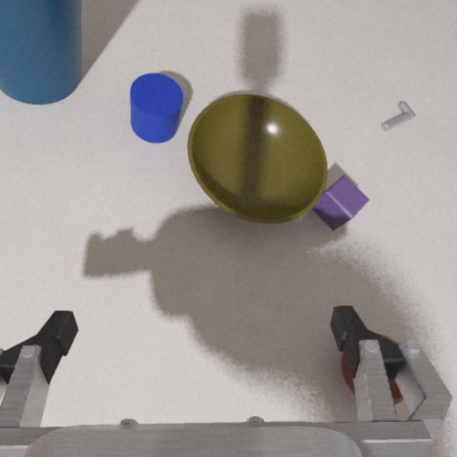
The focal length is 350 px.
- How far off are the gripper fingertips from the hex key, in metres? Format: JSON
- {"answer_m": 0.276}
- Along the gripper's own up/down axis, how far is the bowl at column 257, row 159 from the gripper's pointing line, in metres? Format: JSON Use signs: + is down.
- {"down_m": -0.015}
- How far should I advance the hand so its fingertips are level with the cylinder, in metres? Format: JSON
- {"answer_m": 0.129}
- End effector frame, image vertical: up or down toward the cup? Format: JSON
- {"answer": "up"}
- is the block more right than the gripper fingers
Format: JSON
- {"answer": true}
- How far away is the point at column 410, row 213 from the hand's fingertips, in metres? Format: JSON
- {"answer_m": 0.224}
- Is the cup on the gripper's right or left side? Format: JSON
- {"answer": "left"}
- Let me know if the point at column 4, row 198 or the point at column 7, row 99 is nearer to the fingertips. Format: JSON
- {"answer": "point at column 4, row 198"}
